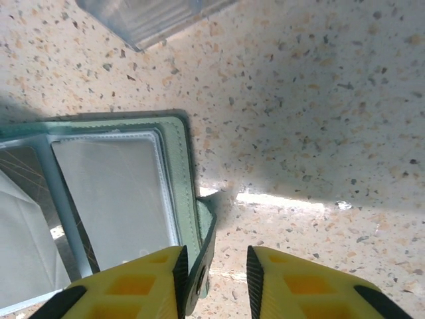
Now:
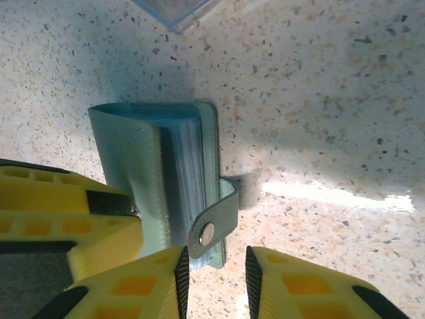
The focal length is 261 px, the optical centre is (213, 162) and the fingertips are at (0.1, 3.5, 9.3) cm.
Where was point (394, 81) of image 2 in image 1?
[370, 127]
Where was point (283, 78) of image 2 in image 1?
[262, 114]
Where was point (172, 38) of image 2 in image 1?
[131, 54]
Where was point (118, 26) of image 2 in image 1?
[53, 29]
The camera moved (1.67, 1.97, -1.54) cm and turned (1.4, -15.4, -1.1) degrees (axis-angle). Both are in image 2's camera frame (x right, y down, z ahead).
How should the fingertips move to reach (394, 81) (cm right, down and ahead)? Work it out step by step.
Match in image 1: (370, 127)
Lens distortion: small
Without the rotation = (370, 127) rotated by (-1.4, 15.4, 1.1) degrees = (487, 130)
Parallax in x = 487 - 394 = 93 px
Pixels from centre = 487 - 213 = 274 px
Depth = (focal length · move right - pixels from centre · move ahead) / parallax = (261 · 1.67 - 274 · (-1.54)) / 93 = (435.87 - (-421.96)) / 93 = 857.83 / 93 = 9.2 cm
Right of the camera = (x - centre x) · depth / focal length = (394 - 213) · 9.2 / 261 = 6.4 cm
Down from the camera = (y - centre y) · depth / focal length = (81 - 162) · 9.2 / 261 = -2.9 cm
From the fingertips = (right, down, depth) - fingertips = (6.4, -2.9, 9.2) - (0.1, 3.5, 9.3) = (6.3, -6.4, -0.1) cm
Between the fingers? no
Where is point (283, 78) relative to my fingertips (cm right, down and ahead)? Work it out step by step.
Match in image 1: (262, 114)
Lens distortion: small
Without the rotation = (262, 114) rotated by (-1.4, 15.4, 1.1) degrees = (341, 118)
Parallax in x = 341 - 283 = 58 px
Pixels from centre = 341 - 213 = 128 px
Depth = (focal length · move right - pixels from centre · move ahead) / parallax = (261 · 1.67 - 128 · (-1.54)) / 58 = (435.87 - (-197.12)) / 58 = 632.99 / 58 = 10.9 cm
Right of the camera = (x - centre x) · depth / focal length = (283 - 213) · 10.9 / 261 = 2.9 cm
Down from the camera = (y - centre y) · depth / focal length = (78 - 162) · 10.9 / 261 = -3.5 cm
From the fingertips = (right, down, depth) - fingertips = (2.9, -3.5, 10.9) - (0.1, 3.5, 9.3) = (2.8, -7.0, 1.6) cm
Between the fingers? no
